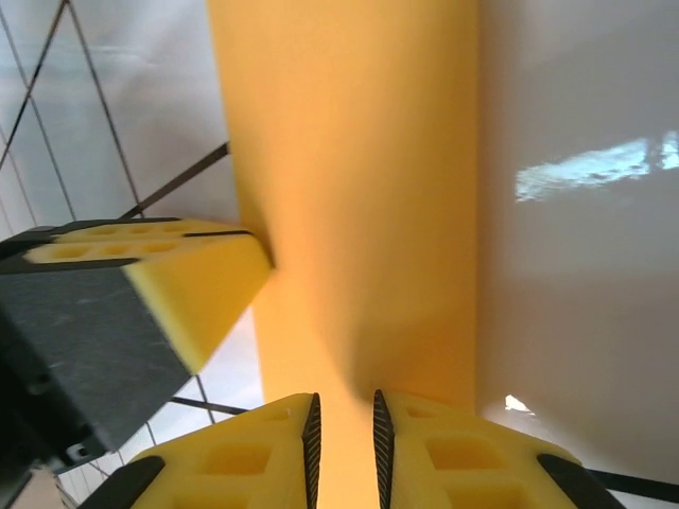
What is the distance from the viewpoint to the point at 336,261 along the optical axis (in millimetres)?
114

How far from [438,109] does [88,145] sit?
0.204m

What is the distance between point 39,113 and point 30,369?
0.702ft

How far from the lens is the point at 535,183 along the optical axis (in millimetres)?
79

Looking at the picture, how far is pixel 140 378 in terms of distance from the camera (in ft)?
0.368

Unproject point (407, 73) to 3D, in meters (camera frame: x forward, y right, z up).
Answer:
(0.085, 0.014, 0.038)

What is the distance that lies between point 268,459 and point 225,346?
11.7cm

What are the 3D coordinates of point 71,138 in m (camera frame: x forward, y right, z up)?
(0.231, -0.149, 0.067)

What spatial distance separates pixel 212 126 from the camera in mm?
141

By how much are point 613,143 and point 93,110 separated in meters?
0.218

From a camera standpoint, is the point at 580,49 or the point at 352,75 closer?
the point at 580,49

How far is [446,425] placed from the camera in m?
0.074

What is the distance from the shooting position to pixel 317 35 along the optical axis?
100 mm

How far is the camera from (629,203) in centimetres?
7.0

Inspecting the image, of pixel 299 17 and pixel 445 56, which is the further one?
pixel 299 17

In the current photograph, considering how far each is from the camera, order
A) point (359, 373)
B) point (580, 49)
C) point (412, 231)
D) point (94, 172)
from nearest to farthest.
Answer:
1. point (580, 49)
2. point (412, 231)
3. point (359, 373)
4. point (94, 172)

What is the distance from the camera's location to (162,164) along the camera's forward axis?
0.560ft

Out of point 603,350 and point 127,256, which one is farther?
point 127,256

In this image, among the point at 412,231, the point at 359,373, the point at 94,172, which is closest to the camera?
the point at 412,231

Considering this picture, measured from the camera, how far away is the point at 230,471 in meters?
0.070

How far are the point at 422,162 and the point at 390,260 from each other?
2.4 centimetres

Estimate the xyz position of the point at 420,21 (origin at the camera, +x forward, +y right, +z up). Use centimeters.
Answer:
(8.2, 1.6, 4.7)

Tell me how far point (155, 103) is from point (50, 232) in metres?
0.063
